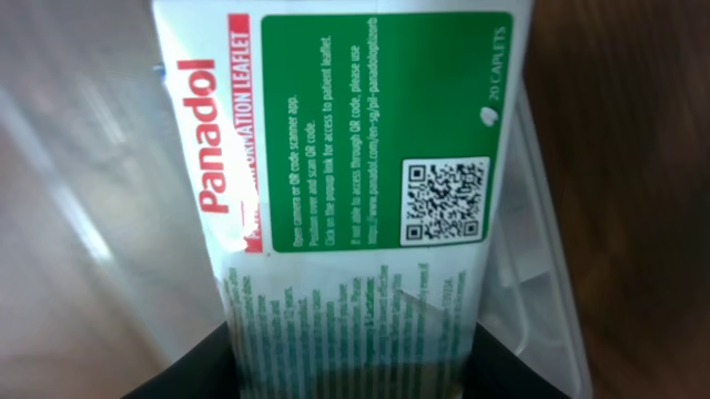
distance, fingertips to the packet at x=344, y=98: 64 mm
